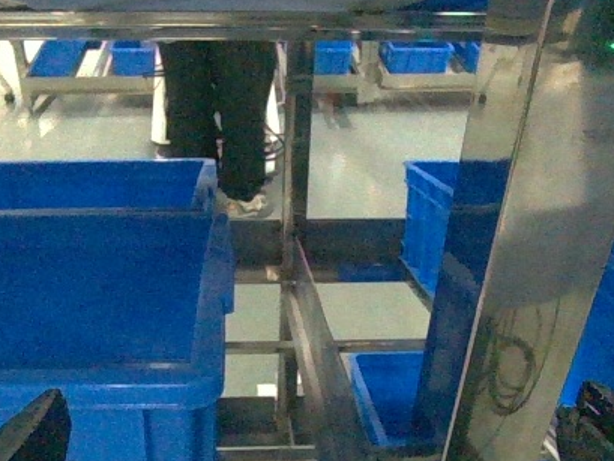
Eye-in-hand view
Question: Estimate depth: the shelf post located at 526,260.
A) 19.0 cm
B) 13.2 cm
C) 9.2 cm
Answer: A

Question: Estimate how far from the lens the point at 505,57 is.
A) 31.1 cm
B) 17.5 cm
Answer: B

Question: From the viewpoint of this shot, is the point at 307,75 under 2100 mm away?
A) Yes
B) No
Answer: A

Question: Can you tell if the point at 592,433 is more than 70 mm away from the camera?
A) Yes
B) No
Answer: A

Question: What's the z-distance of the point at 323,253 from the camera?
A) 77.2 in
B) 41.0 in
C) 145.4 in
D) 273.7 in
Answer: B

